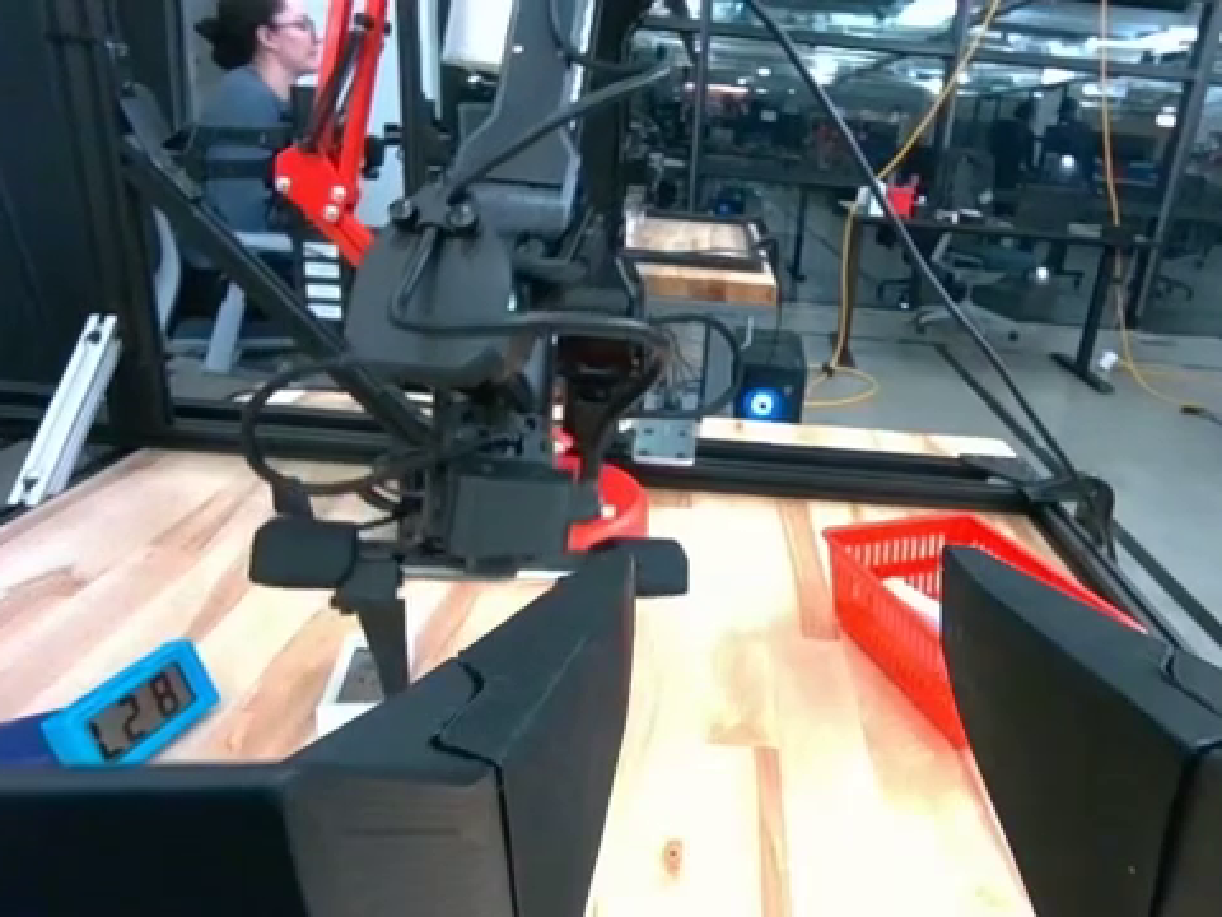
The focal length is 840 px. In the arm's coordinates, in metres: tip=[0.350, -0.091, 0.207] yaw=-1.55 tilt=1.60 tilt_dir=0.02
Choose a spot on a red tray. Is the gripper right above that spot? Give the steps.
Red tray: pixel (879, 551)
Where the gripper would land: below the picture
Gap right in the picture ≈ 0.098 m
Gap up in the picture ≈ 0.368 m
Picture right, in the arm's axes = (cos(yaw), sin(yaw)) = (cos(-1.55), sin(-1.55)) = (0.021, -1.000)
Picture up, in the arm's axes = (-sin(yaw), cos(yaw)) = (1.000, 0.021)
Move = gap right · picture right + gap up · picture up = 0.098 · (0.021, -1.000) + 0.368 · (1.000, 0.021) = (0.370, -0.090) m
Target = tip + move = (0.350, -0.091) + (0.370, -0.090) = (0.720, -0.181) m
Distance to move = √(0.370² + (-0.090)²) = 0.381 m
Lined up (within 0.02 m)? 0.381 ≥ 0.02, so no
